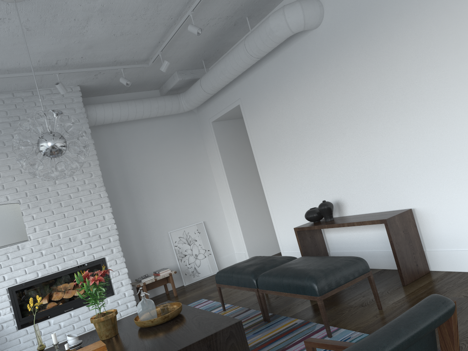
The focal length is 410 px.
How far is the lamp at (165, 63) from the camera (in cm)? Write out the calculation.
Endpoints: (161, 51), (162, 71)
Actual size ≈ 24.9 cm
Size in the image = sqrt((162 - 161)^2 + (71 - 51)^2) = 20 px
Depth = focal length * actual size / size in the image = 410 * 24.9 / 20 = 510.4 cm
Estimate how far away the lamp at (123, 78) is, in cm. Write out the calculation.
Endpoints: (121, 69), (130, 85)
Actual size ≈ 24.5 cm
Size in the image = sqrt((130 - 121)^2 + (85 - 69)^2) = 18 px
Depth = focal length * actual size / size in the image = 410 * 24.5 / 18 = 558.1 cm
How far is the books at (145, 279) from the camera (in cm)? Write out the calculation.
Endpoints: (136, 280), (154, 276)
Actual size ≈ 26.6 cm
Size in the image = sqrt((154 - 136)^2 + (280 - 276)^2) = 18 px
Depth = focal length * actual size / size in the image = 410 * 26.6 / 18 = 605.9 cm
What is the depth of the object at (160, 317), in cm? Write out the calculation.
Endpoints: (136, 324), (181, 304)
Actual size ≈ 39.3 cm
Size in the image = sqrt((181 - 136)^2 + (324 - 304)^2) = 49 px
Depth = focal length * actual size / size in the image = 410 * 39.3 / 49 = 328.8 cm
